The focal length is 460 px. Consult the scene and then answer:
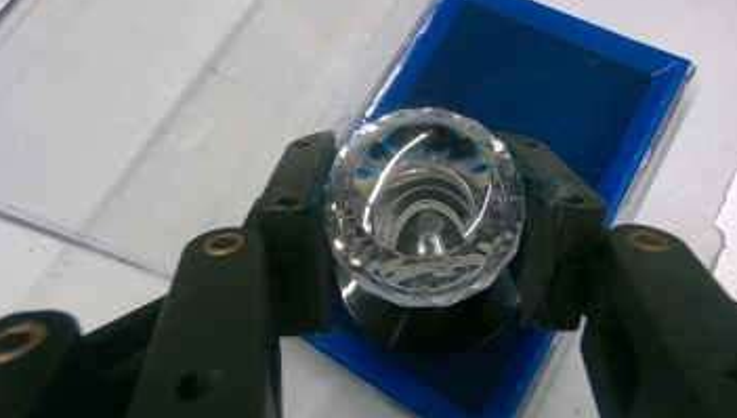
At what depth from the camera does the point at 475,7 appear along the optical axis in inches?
6.06

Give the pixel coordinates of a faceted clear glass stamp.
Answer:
(423, 202)

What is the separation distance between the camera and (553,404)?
0.132 meters

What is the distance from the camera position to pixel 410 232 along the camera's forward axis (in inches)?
3.64

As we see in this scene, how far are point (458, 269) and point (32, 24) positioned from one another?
0.226 metres

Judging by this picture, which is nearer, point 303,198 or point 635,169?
point 303,198

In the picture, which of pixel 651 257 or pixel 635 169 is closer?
pixel 651 257

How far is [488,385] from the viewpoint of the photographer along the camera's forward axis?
0.123m

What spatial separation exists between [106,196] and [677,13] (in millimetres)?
221

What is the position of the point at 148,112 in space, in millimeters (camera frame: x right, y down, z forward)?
(-87, -38, 184)

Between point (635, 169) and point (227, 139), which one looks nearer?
point (635, 169)

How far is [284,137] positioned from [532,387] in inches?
4.67

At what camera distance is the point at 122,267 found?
0.550 ft

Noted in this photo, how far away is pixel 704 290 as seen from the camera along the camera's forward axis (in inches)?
2.47

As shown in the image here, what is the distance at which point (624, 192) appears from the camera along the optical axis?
130 mm

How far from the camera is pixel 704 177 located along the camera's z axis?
0.140m

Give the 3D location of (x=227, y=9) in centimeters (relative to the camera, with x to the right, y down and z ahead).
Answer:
(-5.8, -8.3, 19.1)

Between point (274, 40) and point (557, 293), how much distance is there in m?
0.148
